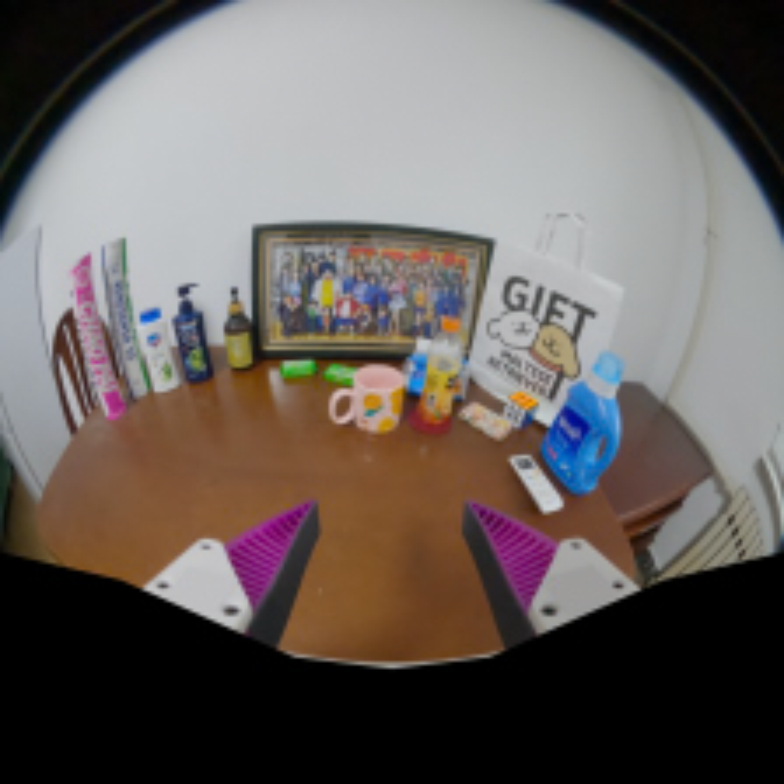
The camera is 38.6 cm above the table.
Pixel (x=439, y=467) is 0.0 cm above the table.
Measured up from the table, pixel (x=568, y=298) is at 28.6 cm.
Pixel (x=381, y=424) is 2.1 cm above the table.
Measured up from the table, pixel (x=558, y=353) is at 17.0 cm.
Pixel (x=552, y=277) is 31.6 cm above the table.
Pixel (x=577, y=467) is 5.3 cm above the table.
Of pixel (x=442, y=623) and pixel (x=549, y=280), pixel (x=549, y=280) is higher.
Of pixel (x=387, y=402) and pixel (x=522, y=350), pixel (x=387, y=402) is lower.
